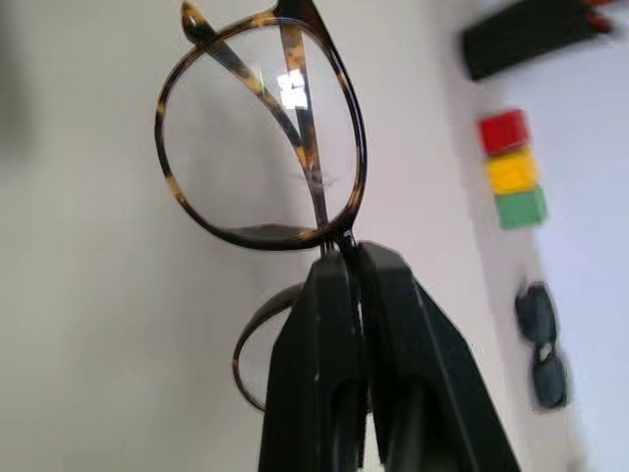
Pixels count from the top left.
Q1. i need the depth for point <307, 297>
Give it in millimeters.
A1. 73 mm

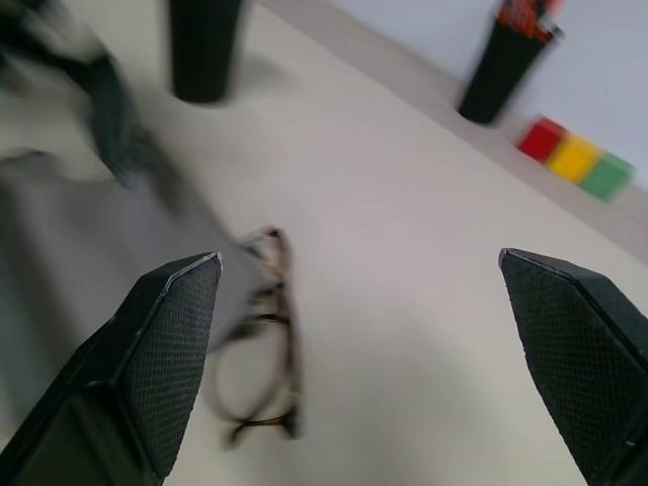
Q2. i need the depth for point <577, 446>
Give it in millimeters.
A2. 71 mm

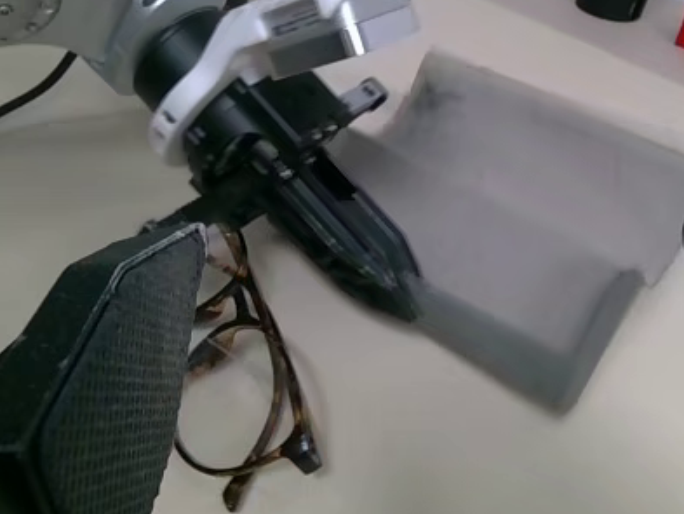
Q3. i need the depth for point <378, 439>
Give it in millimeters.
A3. 242 mm

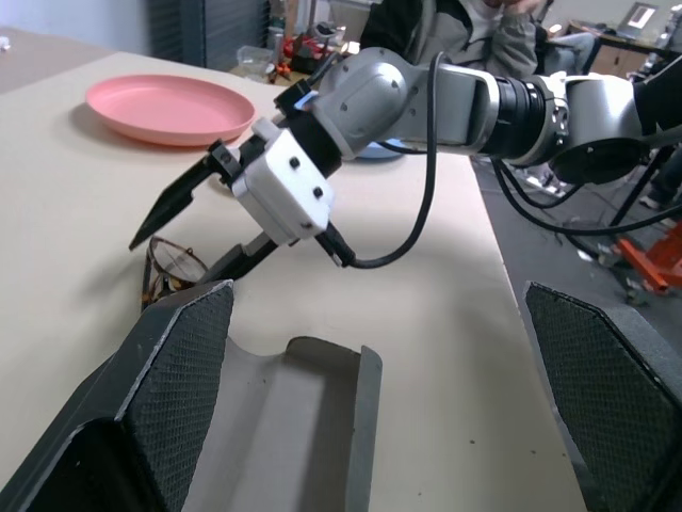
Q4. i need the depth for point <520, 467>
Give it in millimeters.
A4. 230 mm

